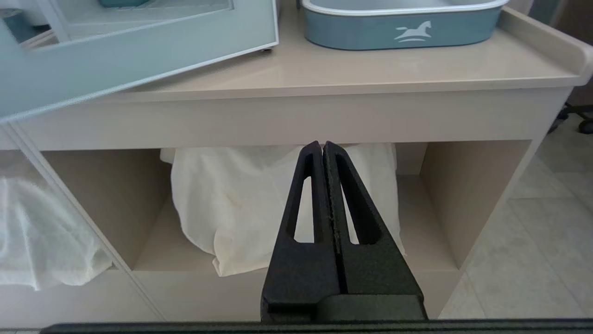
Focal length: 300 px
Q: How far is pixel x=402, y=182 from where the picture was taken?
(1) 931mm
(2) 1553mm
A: 1
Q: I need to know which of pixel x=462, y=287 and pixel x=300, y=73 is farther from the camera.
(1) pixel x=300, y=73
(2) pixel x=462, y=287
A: 2
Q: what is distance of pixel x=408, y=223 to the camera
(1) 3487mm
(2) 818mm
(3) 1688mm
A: 2
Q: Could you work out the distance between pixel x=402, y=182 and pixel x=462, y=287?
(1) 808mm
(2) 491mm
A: 2
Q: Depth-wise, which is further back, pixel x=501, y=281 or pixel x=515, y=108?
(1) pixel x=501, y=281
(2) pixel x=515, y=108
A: 1
